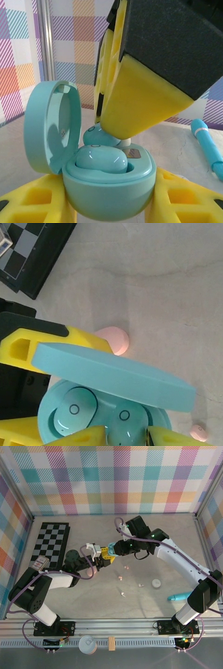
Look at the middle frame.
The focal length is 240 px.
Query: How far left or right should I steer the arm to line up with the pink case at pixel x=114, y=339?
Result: My estimate is 1.3 centimeters left.
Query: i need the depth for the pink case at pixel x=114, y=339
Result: 32.8 centimeters.
